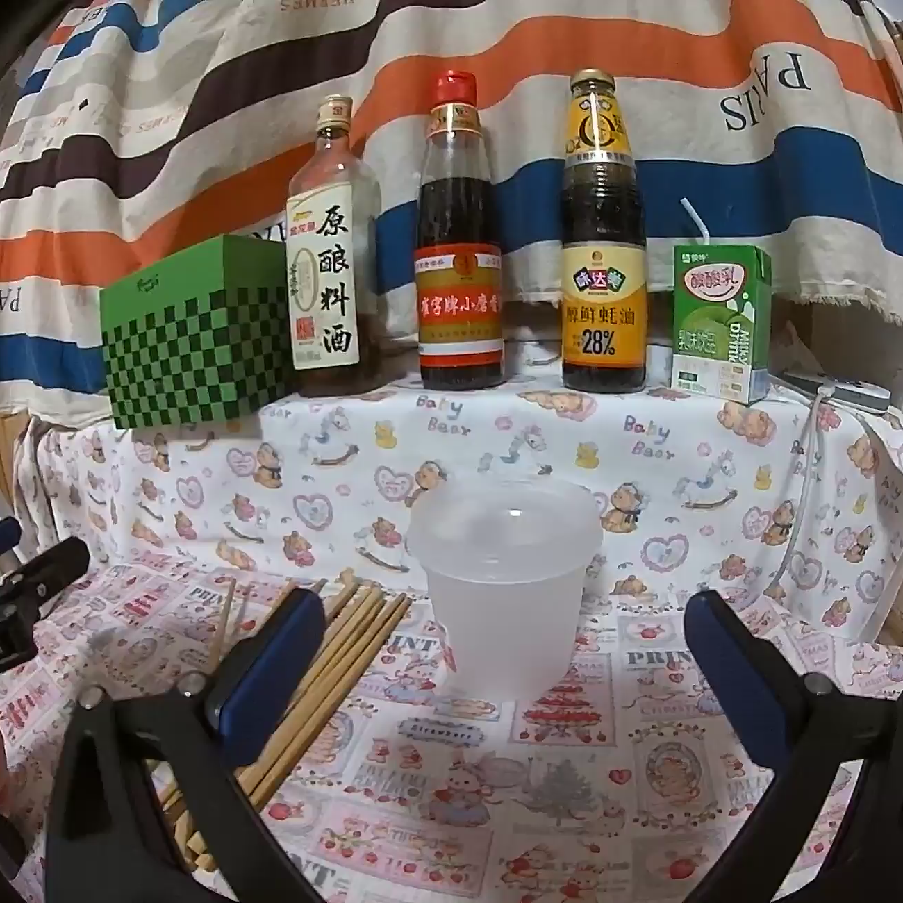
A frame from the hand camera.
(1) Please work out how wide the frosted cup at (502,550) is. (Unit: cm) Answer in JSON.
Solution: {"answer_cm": 7.3}
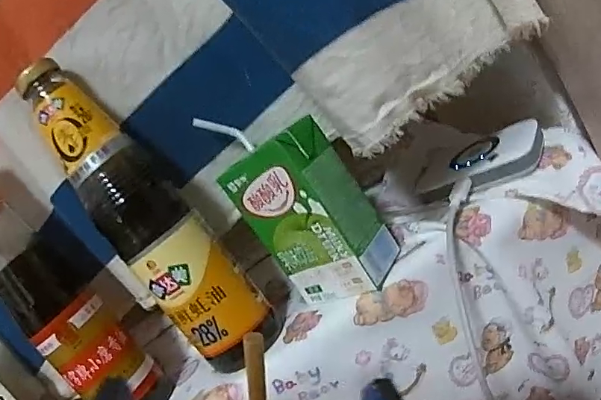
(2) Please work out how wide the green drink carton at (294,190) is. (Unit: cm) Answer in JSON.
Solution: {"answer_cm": 7.0}
